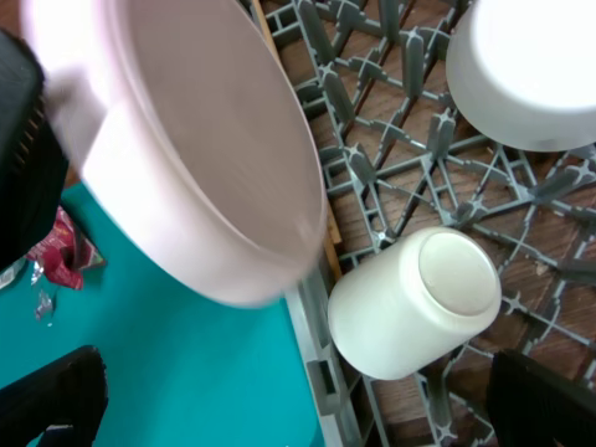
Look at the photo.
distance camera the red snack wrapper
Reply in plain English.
Approximately 14.3 inches.

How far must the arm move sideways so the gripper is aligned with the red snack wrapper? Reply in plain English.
8.2 inches left.

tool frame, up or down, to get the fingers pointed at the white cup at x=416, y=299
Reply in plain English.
Shift down.

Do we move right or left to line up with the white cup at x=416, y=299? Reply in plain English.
Right.

